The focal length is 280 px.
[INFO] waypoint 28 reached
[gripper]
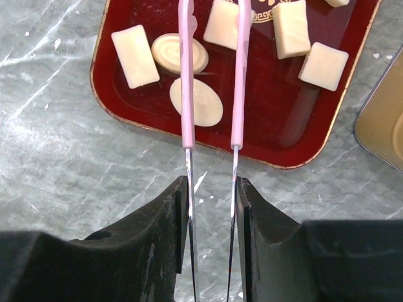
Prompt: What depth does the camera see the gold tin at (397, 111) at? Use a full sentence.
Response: The gold tin at (397, 111) appears at a camera distance of 172 mm.

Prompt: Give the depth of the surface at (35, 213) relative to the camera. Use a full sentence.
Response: The surface at (35, 213) appears at a camera distance of 228 mm.

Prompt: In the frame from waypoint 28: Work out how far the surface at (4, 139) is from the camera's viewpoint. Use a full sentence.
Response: By my estimate, the surface at (4, 139) is 215 mm from the camera.

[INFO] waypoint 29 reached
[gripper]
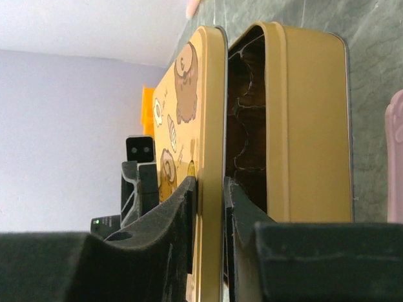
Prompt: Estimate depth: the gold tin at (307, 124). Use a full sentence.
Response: The gold tin at (307, 124) has a depth from the camera of 156 mm.

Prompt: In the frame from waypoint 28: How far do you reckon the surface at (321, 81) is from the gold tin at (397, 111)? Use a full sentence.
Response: Taking depth into account, the surface at (321, 81) and the gold tin at (397, 111) are 52 mm apart.

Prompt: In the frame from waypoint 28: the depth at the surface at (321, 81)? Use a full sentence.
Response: The camera sees the surface at (321, 81) at a depth of 188 mm.

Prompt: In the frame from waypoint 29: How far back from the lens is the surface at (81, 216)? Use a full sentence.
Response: Seen from the camera, the surface at (81, 216) lies at a depth of 844 mm.

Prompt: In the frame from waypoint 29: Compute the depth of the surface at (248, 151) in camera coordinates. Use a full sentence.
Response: The distance from the camera to the surface at (248, 151) comes out to 196 mm.

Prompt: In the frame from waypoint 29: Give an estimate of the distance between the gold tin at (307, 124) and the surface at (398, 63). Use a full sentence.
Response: The distance from the gold tin at (307, 124) to the surface at (398, 63) is 54 mm.

